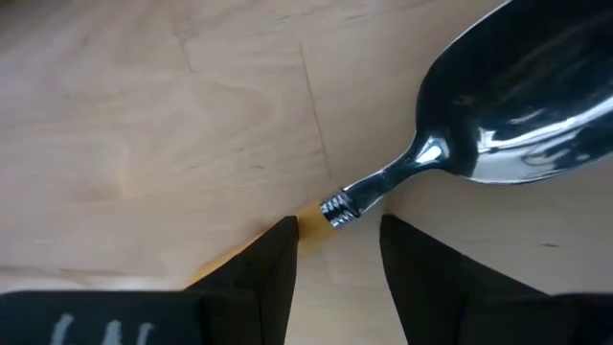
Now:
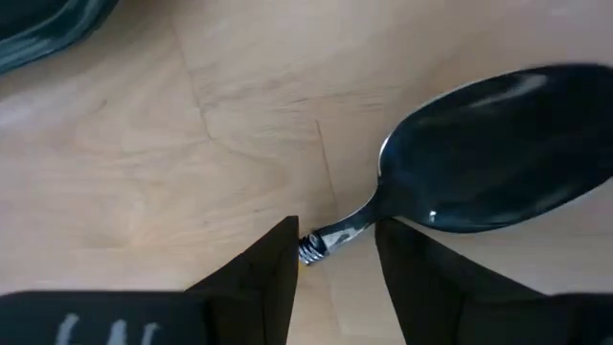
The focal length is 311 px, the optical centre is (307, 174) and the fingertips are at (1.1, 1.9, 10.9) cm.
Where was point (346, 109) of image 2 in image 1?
[328, 24]
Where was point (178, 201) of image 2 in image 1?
[164, 145]
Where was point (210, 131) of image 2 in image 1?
[191, 64]
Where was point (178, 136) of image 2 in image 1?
[159, 72]
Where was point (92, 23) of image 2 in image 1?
out of view
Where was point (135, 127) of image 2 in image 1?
[117, 65]
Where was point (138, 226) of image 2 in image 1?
[127, 175]
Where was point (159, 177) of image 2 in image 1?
[143, 120]
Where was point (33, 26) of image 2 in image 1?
out of view
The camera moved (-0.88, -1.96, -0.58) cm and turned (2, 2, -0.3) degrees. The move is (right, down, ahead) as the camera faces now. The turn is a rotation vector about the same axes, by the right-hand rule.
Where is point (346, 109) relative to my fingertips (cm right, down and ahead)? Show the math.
Match in image 1: (328, 24)
Lens distortion: small
With the camera's turn undone = (328, 24) rotated by (-2, -2, 0.3) degrees = (318, 37)
Shift in y = 37 − 109 = -72 px
Pixels from centre = 37 − 174 = -137 px
Depth = (focal length × move down − pixels from centre × move ahead) / shift = (311 × (-1.96) − (-137) × (-0.58)) / (-72) = (-609.56 − 79.46) / (-72) = -689.02 / (-72) = 9.6 cm
Right of the camera = (x − centre x) × depth / focal length = (346 − 307) × 9.6 / 311 = 1.2 cm
Down from the camera = (y − centre y) × depth / focal length = (109 − 174) × 9.6 / 311 = -2.0 cm
From the fingertips = (right, down, depth) − fingertips = (1.2, -2.0, 9.6) − (1.1, 1.9, 10.9) = (0.1, -3.9, -1.3) cm
Would closing now pinch that exact spot? no
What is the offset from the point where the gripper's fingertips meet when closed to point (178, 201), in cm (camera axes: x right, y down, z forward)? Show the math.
Match in image 1: (164, 145)
Lens distortion: small
With the camera's turn undone = (164, 145) rotated by (-2, -2, 0.3) degrees = (151, 155)
Shift in y = 155 − 201 = -46 px
Pixels from centre = 155 − 174 = -19 px
Depth = (focal length × move down − pixels from centre × move ahead) / shift = (311 × (-1.96) − (-19) × (-0.58)) / (-46) = (-609.56 − 11.02) / (-46) = -620.58 / (-46) = 13.5 cm
Right of the camera = (x − centre x) × depth / focal length = (178 − 307) × 13.5 / 311 = -5.6 cm
Down from the camera = (y − centre y) × depth / focal length = (201 − 174) × 13.5 / 311 = 1.2 cm
From the fingertips = (right, down, depth) − fingertips = (-5.6, 1.2, 13.5) − (1.1, 1.9, 10.9) = (-6.7, -0.7, 2.6) cm
Would closing now pinch that exact spot? no
